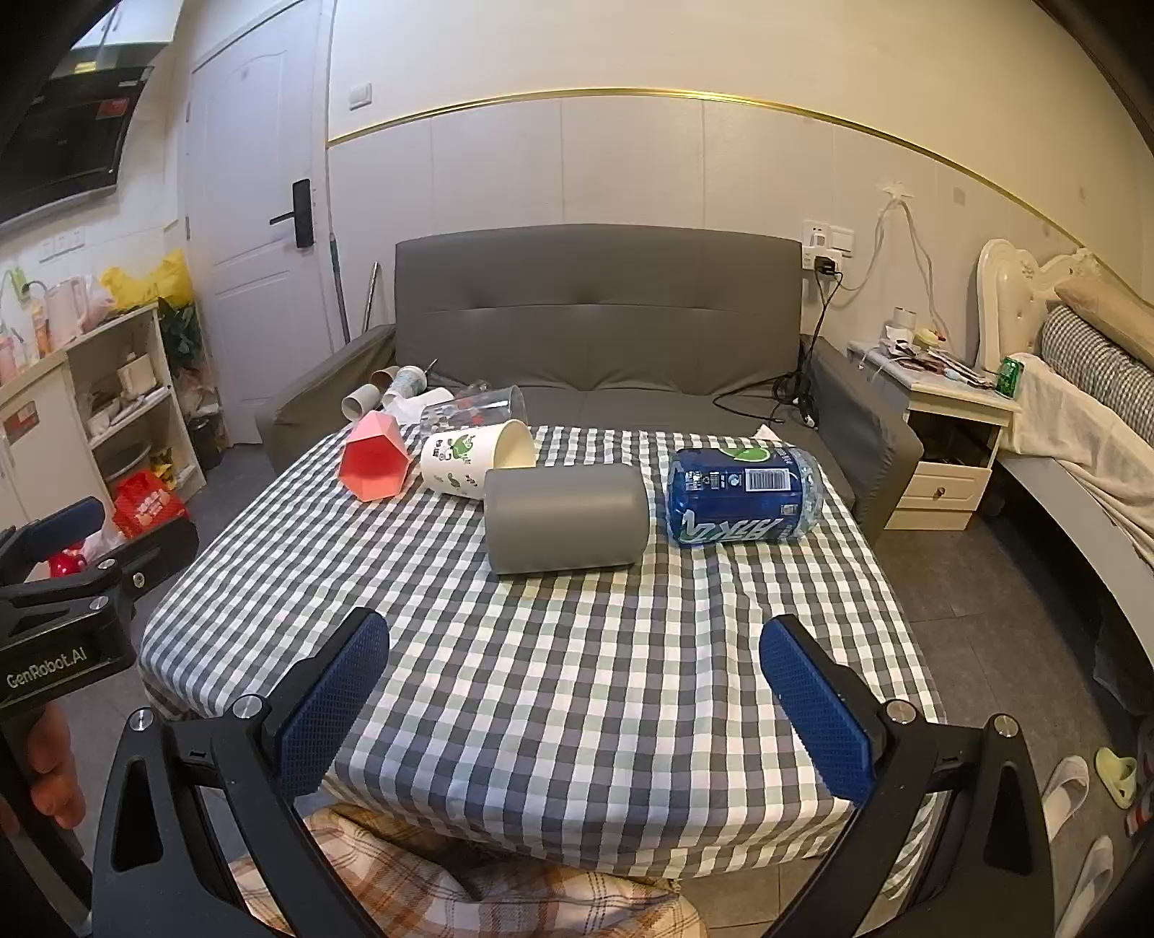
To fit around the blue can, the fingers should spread 0.07 m.
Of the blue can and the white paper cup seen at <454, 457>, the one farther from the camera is the white paper cup.
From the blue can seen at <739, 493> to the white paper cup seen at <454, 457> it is 0.22 m.
